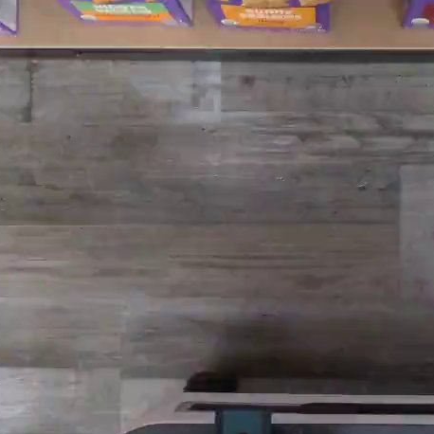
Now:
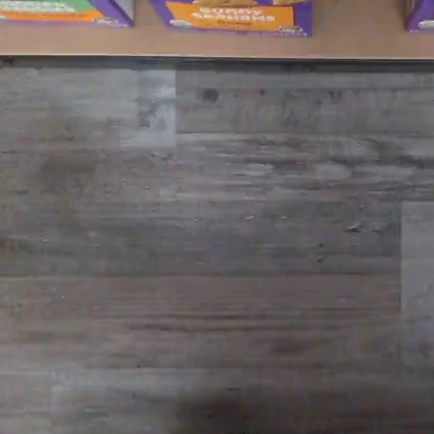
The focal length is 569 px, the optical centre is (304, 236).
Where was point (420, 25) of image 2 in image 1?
[412, 22]
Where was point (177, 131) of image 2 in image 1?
[222, 109]
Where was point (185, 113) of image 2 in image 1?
[228, 95]
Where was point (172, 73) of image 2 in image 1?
[219, 63]
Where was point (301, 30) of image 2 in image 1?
[321, 27]
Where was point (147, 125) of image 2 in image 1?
[199, 105]
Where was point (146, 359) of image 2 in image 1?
[196, 291]
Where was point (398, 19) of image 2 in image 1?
[396, 18]
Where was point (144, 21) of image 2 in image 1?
[200, 21]
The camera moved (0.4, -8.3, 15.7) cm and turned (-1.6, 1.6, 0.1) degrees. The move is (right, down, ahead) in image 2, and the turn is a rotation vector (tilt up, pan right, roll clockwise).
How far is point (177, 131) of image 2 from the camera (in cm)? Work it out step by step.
In image 1: (222, 109)
Lens distortion: small
Corrected for the turn = (222, 109) rotated by (1.6, -1.6, -0.1) degrees = (205, 92)
Disparity in y = 92 − 131 = -39 px
Pixels from centre = 92 − 236 = -144 px
Depth = (focal length × move down − pixels from centre × move ahead) / disparity = (569 × (-8.3) − (-144) × 15.7) / (-39) = (-4722.7 − (-2260.8)) / (-39) = -2461.9 / (-39) = 63.1 cm
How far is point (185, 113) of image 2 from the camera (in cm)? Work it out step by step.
In image 1: (228, 95)
Lens distortion: small
Corrected for the turn = (228, 95) rotated by (1.6, -1.6, -0.1) degrees = (211, 78)
Disparity in y = 78 − 113 = -35 px
Pixels from centre = 78 − 236 = -158 px
Depth = (focal length × move down − pixels from centre × move ahead) / disparity = (569 × (-8.3) − (-158) × 15.7) / (-35) = (-4722.7 − (-2480.6)) / (-35) = -2242.1 / (-35) = 64.1 cm
